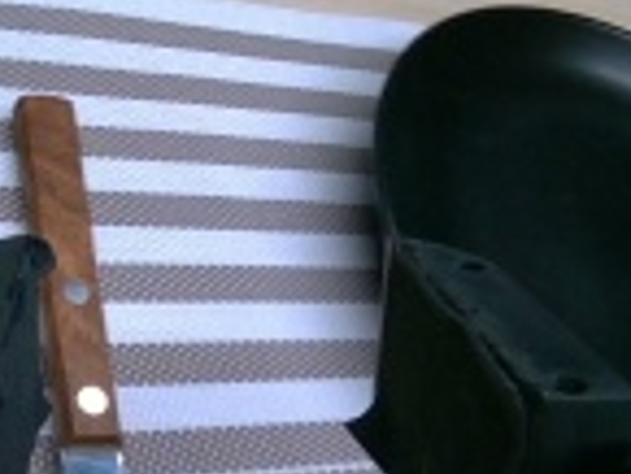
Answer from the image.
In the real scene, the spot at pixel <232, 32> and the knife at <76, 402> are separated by 0.151 meters, point to point.
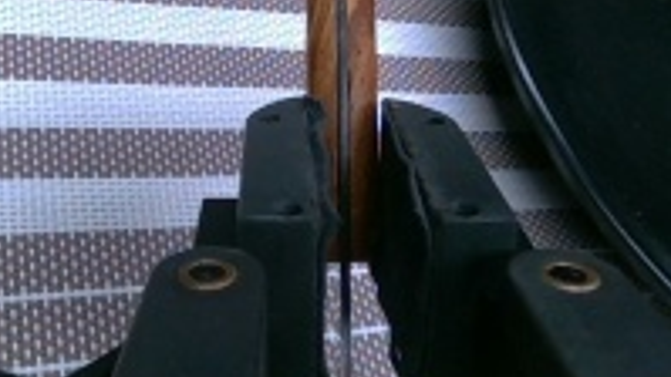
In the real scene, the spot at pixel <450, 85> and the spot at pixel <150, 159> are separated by 0.086 meters, point to point.
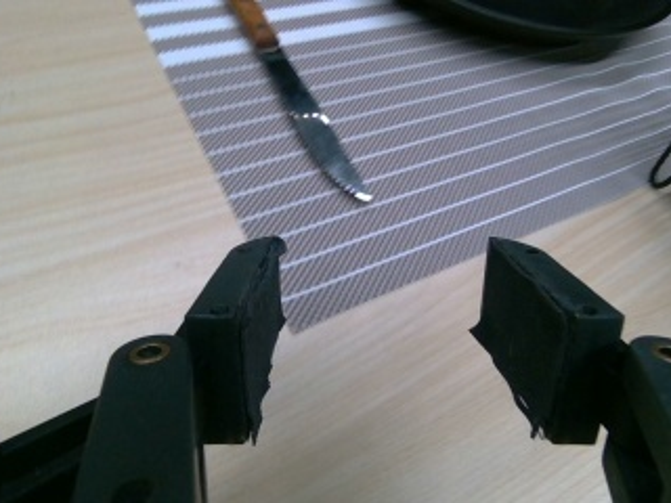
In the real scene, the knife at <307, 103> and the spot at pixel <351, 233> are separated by 0.075 meters, point to point.
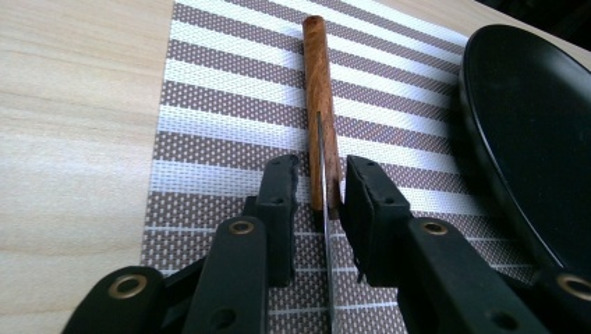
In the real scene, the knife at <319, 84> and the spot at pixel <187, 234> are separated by 0.074 meters, point to point.
